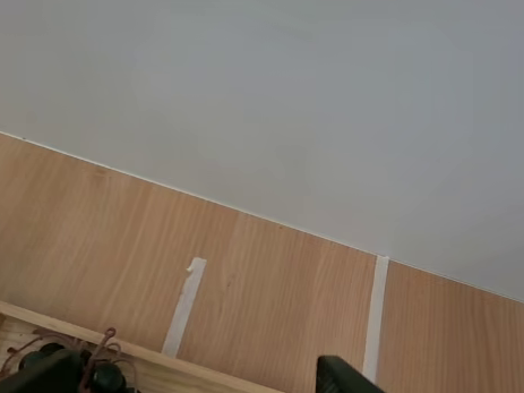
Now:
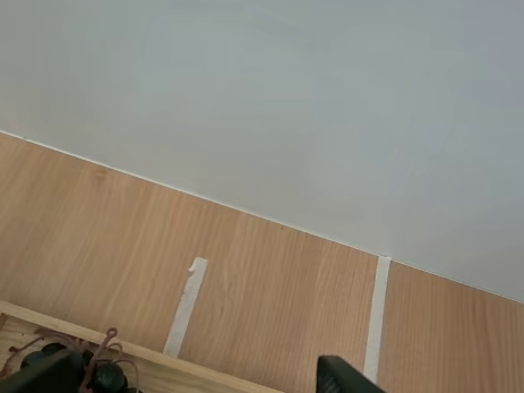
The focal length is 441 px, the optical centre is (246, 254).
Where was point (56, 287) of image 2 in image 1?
[54, 287]
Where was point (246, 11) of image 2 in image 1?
[243, 11]
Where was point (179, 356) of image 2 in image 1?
[177, 355]
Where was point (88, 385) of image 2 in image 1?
[87, 385]
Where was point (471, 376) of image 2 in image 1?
[470, 375]
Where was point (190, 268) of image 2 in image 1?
[189, 268]
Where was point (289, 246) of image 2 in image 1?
[287, 245]
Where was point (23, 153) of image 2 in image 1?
[21, 153]
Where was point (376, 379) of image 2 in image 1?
[375, 379]
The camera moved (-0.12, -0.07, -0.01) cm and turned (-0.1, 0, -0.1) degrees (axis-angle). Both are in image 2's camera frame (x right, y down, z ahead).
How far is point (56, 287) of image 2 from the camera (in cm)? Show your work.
In image 1: (54, 287)
Lens distortion: small
Corrected for the turn = (54, 287) rotated by (0.1, 0, 0.1) degrees = (54, 286)
Disparity in x = 54 - 56 = -2 px, too small to triangulate
Estimated depth ≈ 34.9 cm
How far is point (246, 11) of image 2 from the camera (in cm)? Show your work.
In image 1: (243, 11)
Lens distortion: small
Corrected for the turn = (243, 11) rotated by (0.1, 0, 0.1) degrees = (243, 10)
Disparity in x = 243 - 246 = -3 px, too small to triangulate
Estimated depth ≈ 23.5 cm
